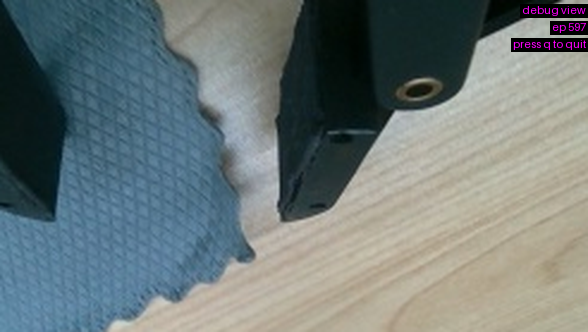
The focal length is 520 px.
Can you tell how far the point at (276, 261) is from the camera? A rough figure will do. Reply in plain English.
Maybe 13 cm.
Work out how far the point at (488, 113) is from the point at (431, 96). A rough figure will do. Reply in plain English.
I get 5 cm.
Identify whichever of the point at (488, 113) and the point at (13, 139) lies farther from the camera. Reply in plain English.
Probably the point at (488, 113).
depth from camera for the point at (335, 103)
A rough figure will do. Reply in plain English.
About 7 cm from the camera.
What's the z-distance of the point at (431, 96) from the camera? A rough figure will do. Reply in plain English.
7 cm, roughly.
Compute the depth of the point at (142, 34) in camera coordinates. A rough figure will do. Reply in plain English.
Roughly 10 cm.
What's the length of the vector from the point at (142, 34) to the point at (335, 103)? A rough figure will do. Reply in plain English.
Just about 5 cm.
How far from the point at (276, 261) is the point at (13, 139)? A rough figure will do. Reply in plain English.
Roughly 7 cm in a straight line.
